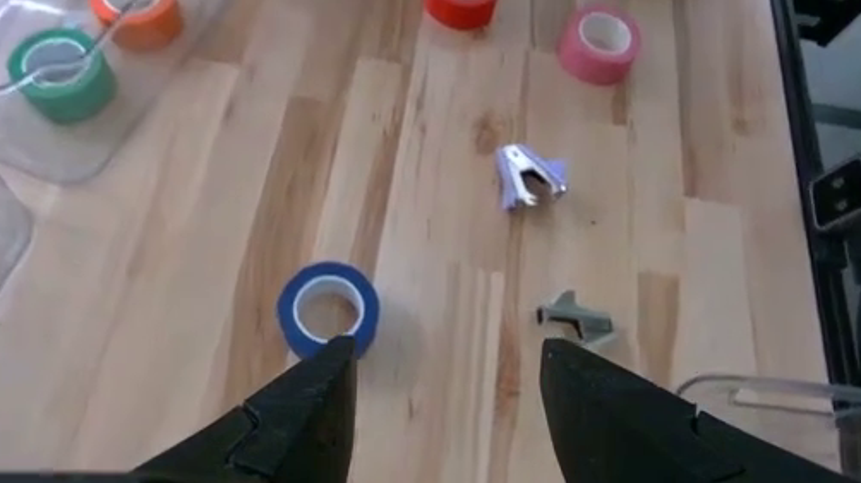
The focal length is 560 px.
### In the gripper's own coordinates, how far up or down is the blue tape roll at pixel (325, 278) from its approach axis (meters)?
The up/down offset of the blue tape roll at pixel (325, 278) from the tool axis, in gripper coordinates, is 0.063 meters down.

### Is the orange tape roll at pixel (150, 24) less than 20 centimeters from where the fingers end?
no

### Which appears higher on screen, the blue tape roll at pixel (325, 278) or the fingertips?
In the image, the blue tape roll at pixel (325, 278) appears higher than the fingertips.

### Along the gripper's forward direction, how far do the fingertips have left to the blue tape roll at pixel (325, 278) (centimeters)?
The fingertips would come level with the blue tape roll at pixel (325, 278) after a forward move of 22.4 centimeters.

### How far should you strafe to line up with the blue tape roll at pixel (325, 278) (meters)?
To be in line with the blue tape roll at pixel (325, 278), the fingertips should slide 0.057 meters to the left.

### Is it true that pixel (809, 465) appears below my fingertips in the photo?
Yes.

